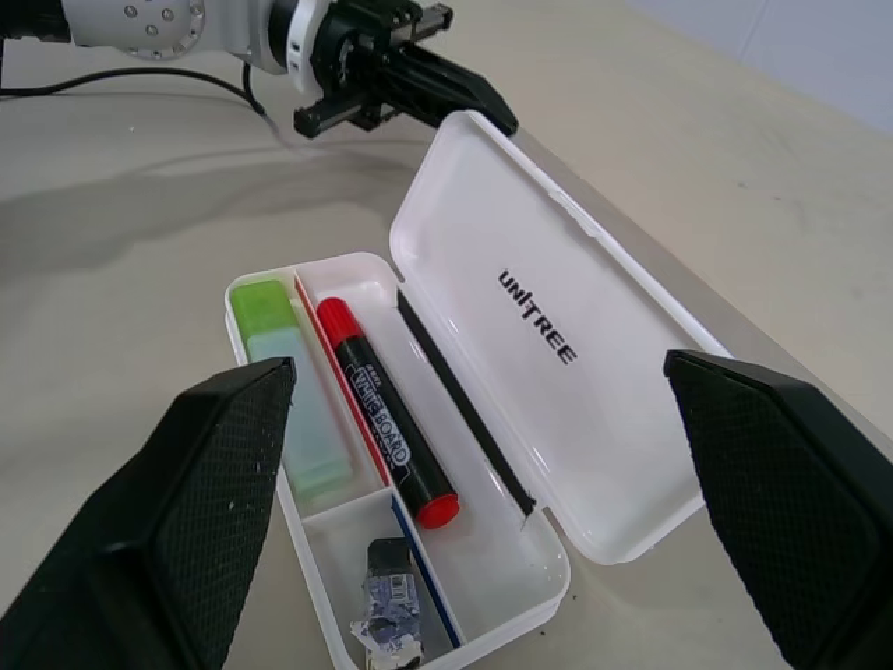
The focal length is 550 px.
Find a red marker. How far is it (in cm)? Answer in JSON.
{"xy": [426, 489], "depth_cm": 20.8}
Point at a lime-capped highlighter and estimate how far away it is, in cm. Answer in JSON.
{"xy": [314, 452], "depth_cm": 23.4}
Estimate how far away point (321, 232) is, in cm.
34.6
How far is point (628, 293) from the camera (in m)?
0.207
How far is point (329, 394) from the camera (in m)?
0.252
